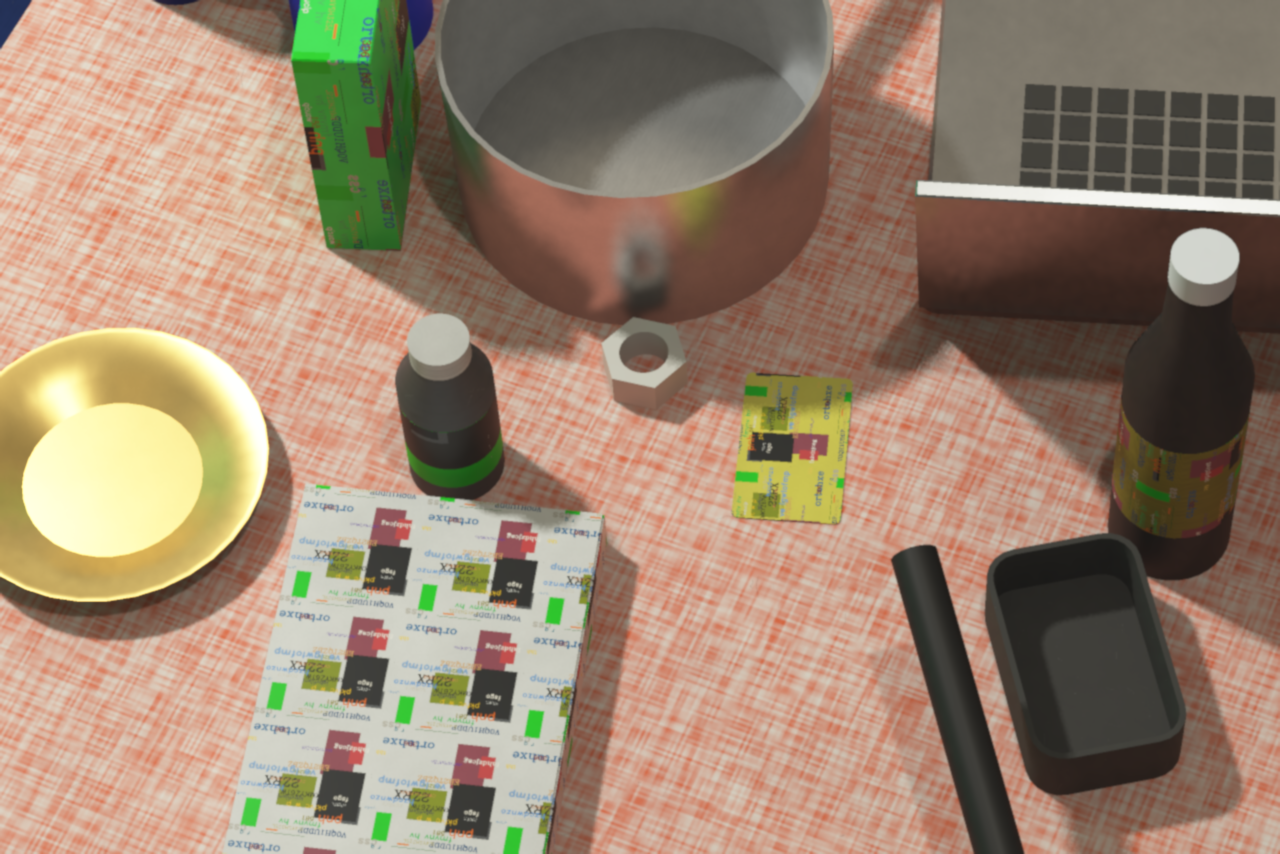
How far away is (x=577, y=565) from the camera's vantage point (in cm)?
191.1

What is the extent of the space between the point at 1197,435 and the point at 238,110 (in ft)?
1.90

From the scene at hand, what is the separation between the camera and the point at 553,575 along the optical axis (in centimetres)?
190.9

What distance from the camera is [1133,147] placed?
2.05 m

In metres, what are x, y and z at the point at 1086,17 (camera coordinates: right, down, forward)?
(0.237, -0.217, 2.099)

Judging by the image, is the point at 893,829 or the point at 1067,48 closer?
the point at 893,829

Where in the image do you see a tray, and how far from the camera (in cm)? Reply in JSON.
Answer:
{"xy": [1084, 664], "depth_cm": 189.7}

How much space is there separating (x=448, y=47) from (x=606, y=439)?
215 millimetres

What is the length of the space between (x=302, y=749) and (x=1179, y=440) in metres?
0.43

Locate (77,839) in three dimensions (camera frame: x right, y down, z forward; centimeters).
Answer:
(-26.7, 19.5, 187.3)

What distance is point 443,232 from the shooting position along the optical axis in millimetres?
2056

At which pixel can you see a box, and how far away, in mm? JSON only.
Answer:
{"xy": [358, 116], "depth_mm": 1955}

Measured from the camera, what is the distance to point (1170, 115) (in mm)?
2061

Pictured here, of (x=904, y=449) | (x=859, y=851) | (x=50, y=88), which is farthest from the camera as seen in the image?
(x=50, y=88)

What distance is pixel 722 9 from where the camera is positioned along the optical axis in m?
2.09

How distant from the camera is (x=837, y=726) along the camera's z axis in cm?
188.8

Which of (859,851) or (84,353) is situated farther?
(84,353)

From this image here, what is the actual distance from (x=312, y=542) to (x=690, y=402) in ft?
0.68

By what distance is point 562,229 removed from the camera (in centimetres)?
195.7
